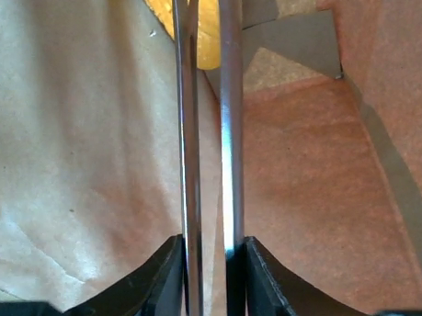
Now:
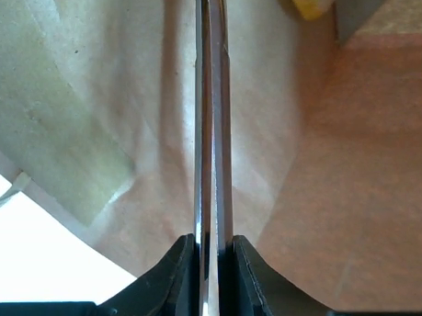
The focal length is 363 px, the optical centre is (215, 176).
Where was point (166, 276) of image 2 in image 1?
on the gripper
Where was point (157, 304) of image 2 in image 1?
on the gripper
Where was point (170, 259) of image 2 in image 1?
on the gripper
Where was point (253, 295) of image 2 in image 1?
on the gripper
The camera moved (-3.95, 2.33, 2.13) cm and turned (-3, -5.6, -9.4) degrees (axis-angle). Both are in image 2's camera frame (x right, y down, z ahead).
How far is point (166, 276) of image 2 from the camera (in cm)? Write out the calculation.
In image 1: it moves with the camera, so can't triangulate
Depth ≈ 9.3 cm
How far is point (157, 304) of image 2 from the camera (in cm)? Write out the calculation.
In image 1: it moves with the camera, so can't triangulate
Depth ≈ 7.5 cm
